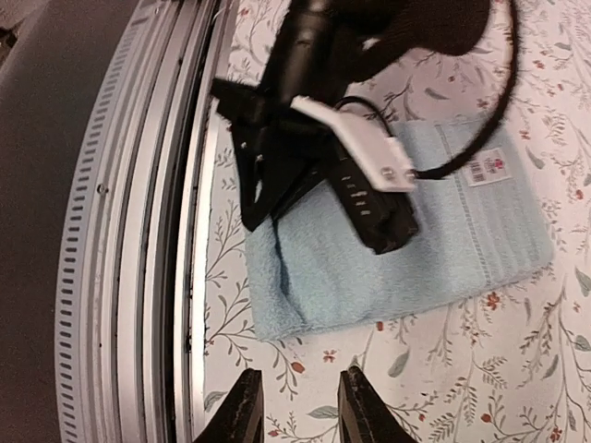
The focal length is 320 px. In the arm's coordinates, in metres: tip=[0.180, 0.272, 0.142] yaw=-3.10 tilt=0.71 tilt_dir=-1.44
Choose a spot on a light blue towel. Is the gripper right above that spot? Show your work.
Light blue towel: at (317, 281)
Where the gripper would land: (315, 336)
Gap right in the picture ≈ 0.003 m
Gap up in the picture ≈ 0.042 m
Picture right, in the arm's axes = (cos(yaw), sin(yaw)) = (cos(-3.10), sin(-3.10)) = (-0.999, -0.042)
Picture up, in the arm's axes = (-sin(yaw), cos(yaw)) = (0.042, -0.999)
Move = gap right × picture right + gap up × picture up = 0.003 × (-0.999, -0.042) + 0.042 × (0.042, -0.999) = (-0.001, -0.042) m
New position = tip + move = (0.180, 0.272) + (-0.001, -0.042) = (0.179, 0.230) m
Distance to move = √((-0.001)² + (-0.042)²) = 0.042 m
Lined up (within 0.02 m)? 0.042 ≥ 0.02, so no
